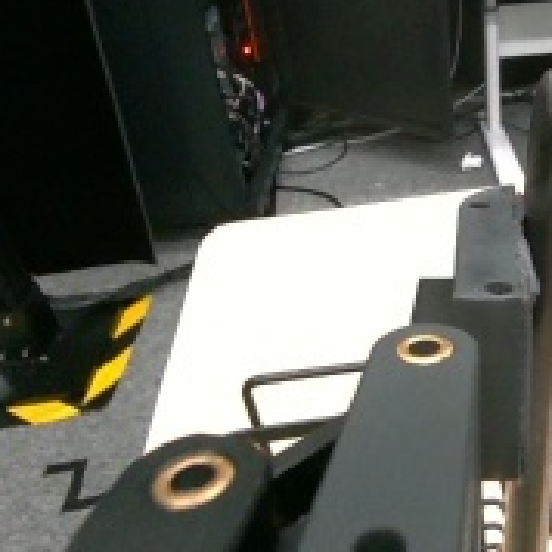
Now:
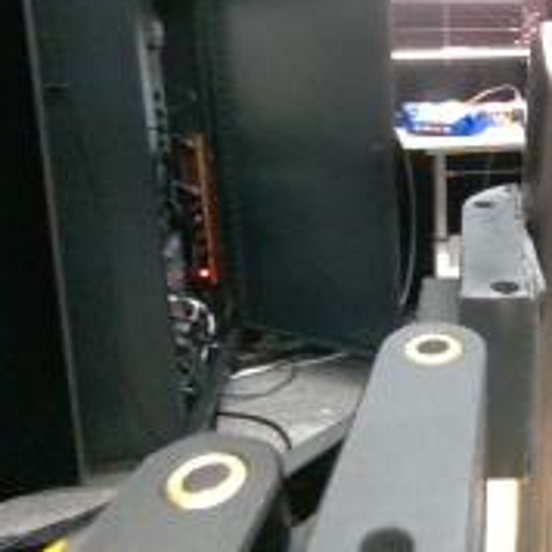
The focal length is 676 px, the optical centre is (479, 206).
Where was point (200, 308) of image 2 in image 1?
[247, 85]
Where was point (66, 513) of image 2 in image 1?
[149, 273]
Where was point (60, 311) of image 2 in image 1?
[110, 82]
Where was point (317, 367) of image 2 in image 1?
[369, 144]
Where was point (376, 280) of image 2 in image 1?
[425, 53]
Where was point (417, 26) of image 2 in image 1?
out of view
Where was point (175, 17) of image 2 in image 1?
out of view
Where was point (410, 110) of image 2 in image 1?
out of view
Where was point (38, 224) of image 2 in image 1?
out of view
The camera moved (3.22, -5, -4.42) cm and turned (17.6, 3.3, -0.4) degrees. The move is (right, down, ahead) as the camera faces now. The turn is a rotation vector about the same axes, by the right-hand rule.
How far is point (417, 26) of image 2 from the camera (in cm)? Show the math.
Same point in image 1: out of view, so can't triangulate
Depth ≈ 175.8 cm
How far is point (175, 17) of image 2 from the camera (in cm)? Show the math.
Same point in image 1: out of view, so can't triangulate
Depth ≈ 173.7 cm
